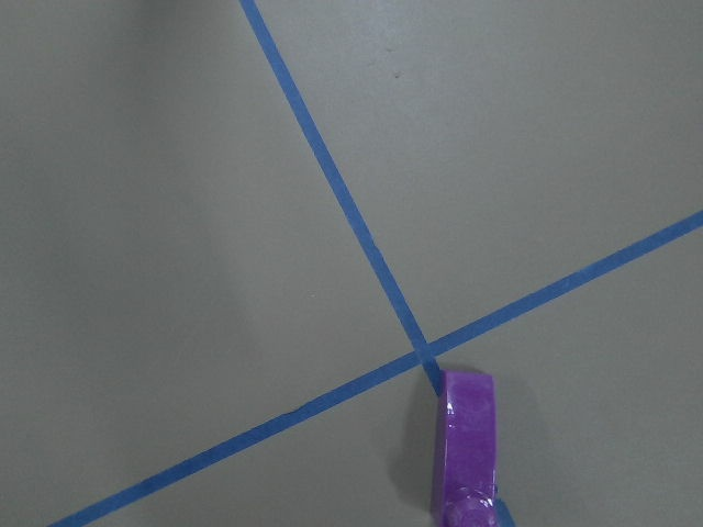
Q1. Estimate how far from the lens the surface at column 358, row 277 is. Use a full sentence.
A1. From the viewpoint of this photo, the surface at column 358, row 277 is 35.3 cm away.

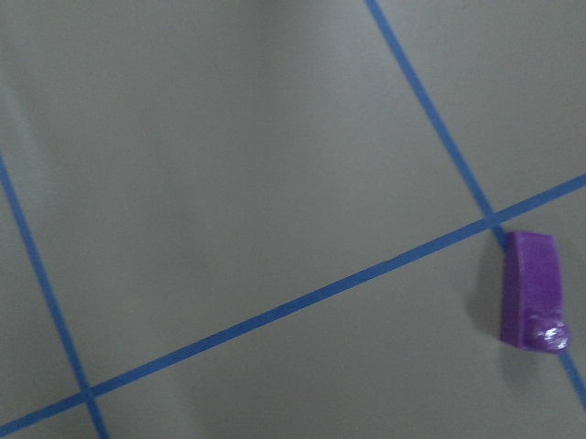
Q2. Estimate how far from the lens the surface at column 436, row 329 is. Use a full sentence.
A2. From the viewpoint of this photo, the surface at column 436, row 329 is 36.3 cm away.

